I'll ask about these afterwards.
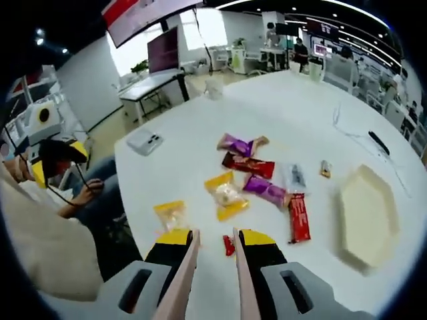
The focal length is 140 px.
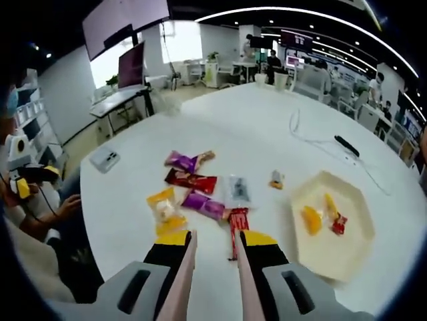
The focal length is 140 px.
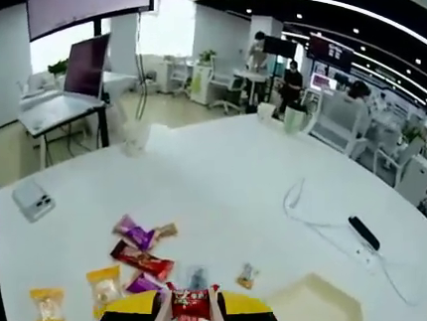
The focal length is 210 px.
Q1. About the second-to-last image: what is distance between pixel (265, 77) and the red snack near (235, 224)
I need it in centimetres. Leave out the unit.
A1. 90.8

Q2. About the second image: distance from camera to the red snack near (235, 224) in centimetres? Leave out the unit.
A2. 18.9

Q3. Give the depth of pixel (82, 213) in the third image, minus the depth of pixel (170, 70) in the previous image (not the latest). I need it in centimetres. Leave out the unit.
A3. -337.5

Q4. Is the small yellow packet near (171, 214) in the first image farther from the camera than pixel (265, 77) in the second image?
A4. No

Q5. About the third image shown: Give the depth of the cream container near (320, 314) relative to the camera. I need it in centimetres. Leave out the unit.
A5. 22.8

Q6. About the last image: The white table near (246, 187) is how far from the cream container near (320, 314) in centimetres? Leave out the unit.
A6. 32.5

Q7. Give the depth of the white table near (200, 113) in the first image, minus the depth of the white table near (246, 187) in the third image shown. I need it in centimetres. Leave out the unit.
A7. -6.4

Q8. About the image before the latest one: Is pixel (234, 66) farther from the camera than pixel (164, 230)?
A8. Yes

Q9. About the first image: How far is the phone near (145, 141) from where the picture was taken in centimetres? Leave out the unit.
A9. 36.1

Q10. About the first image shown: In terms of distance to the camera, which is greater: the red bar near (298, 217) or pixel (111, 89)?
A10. pixel (111, 89)

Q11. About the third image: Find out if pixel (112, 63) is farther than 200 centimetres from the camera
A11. Yes

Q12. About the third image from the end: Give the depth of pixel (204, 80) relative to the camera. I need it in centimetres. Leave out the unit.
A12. 320.9

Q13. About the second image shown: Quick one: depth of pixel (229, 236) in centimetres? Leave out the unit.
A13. 18.8

